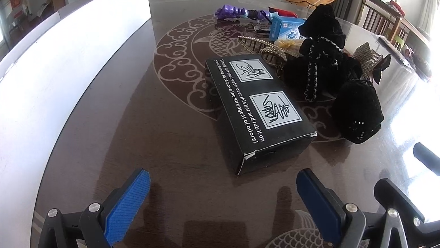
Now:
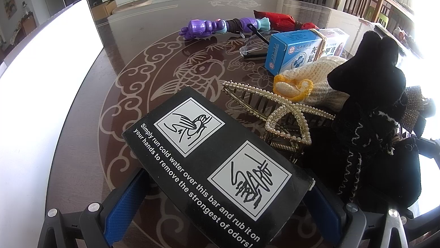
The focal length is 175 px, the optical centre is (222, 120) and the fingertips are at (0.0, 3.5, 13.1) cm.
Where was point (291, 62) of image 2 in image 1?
[285, 34]
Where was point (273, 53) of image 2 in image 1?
[274, 27]
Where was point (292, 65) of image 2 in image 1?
[286, 37]
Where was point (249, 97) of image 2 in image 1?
[254, 46]
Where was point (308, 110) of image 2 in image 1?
[289, 53]
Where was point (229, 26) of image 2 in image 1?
[249, 14]
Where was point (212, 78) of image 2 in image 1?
[234, 38]
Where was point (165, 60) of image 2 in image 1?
[203, 27]
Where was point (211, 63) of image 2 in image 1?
[234, 32]
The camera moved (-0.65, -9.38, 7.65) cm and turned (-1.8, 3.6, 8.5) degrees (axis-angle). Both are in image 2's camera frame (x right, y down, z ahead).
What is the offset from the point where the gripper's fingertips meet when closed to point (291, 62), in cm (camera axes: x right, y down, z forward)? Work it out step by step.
In image 1: (285, 34)
Lens distortion: too large to triangulate
Depth by eye ≈ 15.6 cm
Right of the camera ≈ 6.8 cm
Down from the camera ≈ -5.7 cm
From the fingertips = (right, down, depth) − fingertips = (6.8, -5.7, 15.6) − (0.0, 3.5, 13.1) = (6.8, -9.2, 2.5) cm
If I closed now, would that point be between the fingertips? no
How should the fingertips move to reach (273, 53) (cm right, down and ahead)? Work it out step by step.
In image 1: (274, 27)
Lens distortion: too large to triangulate
Depth by eye ≈ 15.4 cm
Right of the camera ≈ 5.0 cm
Down from the camera ≈ -6.4 cm
From the fingertips = (right, down, depth) − fingertips = (5.0, -6.4, 15.4) − (0.0, 3.5, 13.1) = (5.0, -9.9, 2.3) cm
If I closed now, would that point be between the fingertips? no
